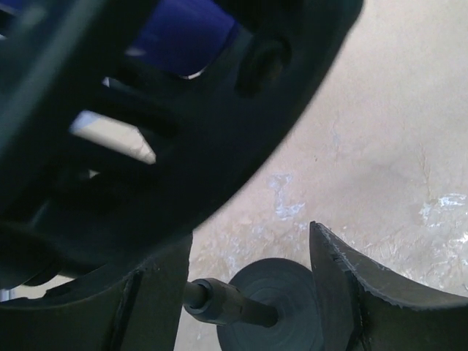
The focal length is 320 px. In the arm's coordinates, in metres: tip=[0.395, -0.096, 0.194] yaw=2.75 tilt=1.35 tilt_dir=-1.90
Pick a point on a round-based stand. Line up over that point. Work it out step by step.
Round-based stand: at (273, 281)
Going straight down, the gripper lands at: (309, 289)
Gap right in the image: about -0.031 m
Gap up in the image: about 0.007 m
Image right, in the arm's axes = (cos(yaw), sin(yaw)) = (cos(2.75), sin(2.75)) = (-0.924, 0.382)
Image up, in the arm's axes = (-sin(yaw), cos(yaw)) = (-0.382, -0.924)
Move = gap right * image right + gap up * image up = -0.031 * (-0.924, 0.382) + 0.007 * (-0.382, -0.924) = (0.026, -0.018) m
Target = tip + move = (0.395, -0.096) + (0.026, -0.018) = (0.421, -0.114) m
Distance to move = sqrt(0.026^2 + (-0.018)^2) = 0.032 m
Already lined up (within 0.02 m)? 0.032 >= 0.02, so no
